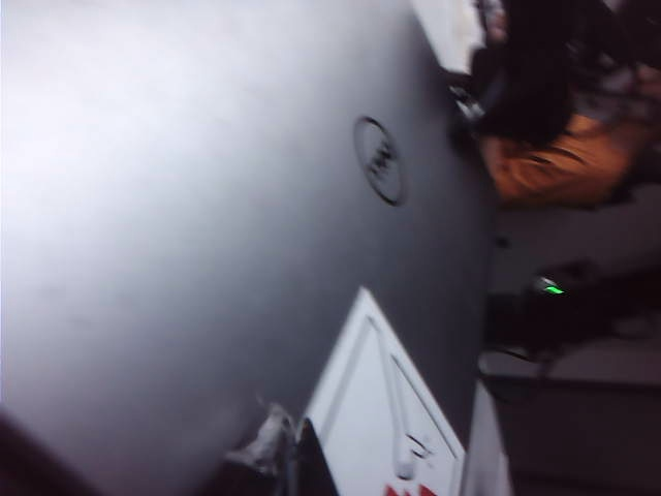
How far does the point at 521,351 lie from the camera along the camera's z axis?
0.498m

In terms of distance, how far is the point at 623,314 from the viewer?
446mm

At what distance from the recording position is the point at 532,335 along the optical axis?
48.4cm

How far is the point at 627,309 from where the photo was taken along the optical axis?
1.457ft
